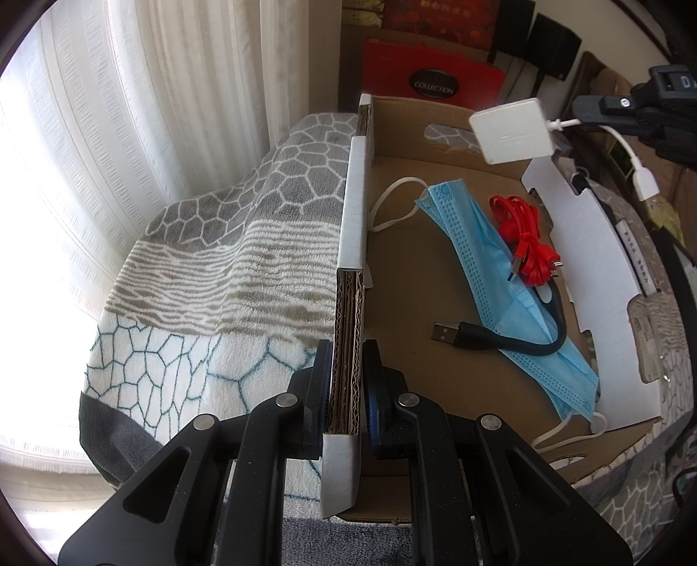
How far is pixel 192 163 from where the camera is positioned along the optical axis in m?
0.294

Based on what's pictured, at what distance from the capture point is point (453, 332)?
0.133 m

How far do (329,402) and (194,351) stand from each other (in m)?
0.141

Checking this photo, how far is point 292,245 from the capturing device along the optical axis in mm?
176

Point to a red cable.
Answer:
(525, 240)

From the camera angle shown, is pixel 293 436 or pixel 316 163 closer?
pixel 293 436

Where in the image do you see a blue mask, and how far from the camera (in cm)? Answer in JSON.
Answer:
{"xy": [501, 279], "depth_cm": 14.2}

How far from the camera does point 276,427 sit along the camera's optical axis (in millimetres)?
65

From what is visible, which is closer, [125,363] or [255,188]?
[125,363]

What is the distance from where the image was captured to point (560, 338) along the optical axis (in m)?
0.125

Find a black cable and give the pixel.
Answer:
[501,340]

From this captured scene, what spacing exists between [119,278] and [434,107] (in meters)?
0.348

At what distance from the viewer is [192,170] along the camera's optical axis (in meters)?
0.303

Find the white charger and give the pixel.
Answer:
[514, 131]

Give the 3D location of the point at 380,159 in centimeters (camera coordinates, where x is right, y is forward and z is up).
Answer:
(3.1, 22.4, 11.1)

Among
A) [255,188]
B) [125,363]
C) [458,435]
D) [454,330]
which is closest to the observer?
[458,435]

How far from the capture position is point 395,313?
15.0 cm

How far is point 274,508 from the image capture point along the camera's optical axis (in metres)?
0.041

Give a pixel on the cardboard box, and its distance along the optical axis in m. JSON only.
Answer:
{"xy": [458, 279], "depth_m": 0.161}

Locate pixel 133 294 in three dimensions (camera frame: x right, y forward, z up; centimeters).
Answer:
(-21.9, 21.4, -1.3)

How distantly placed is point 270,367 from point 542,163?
0.275 m

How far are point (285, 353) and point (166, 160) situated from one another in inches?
12.02
